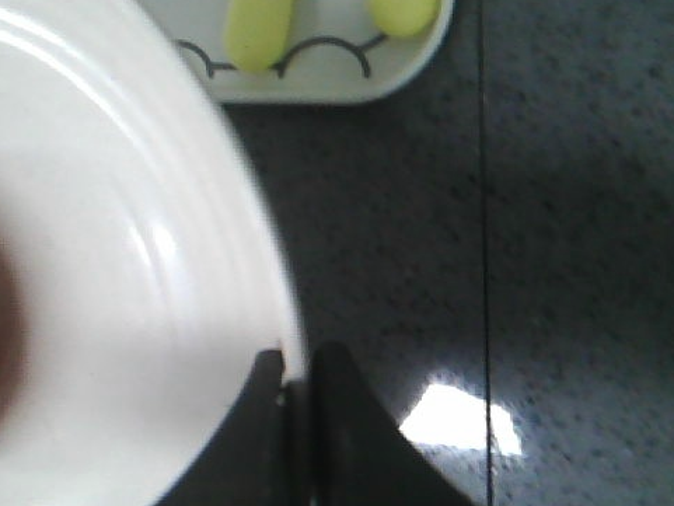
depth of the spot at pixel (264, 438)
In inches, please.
roughly 3.4 in
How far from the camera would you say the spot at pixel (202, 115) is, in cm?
roughly 12.9 cm
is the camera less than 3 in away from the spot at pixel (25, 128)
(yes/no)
no
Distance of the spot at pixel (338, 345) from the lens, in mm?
roughly 115 mm
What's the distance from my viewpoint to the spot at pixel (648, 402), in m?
roughly 0.211 m
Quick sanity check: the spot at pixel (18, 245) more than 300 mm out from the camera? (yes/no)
no
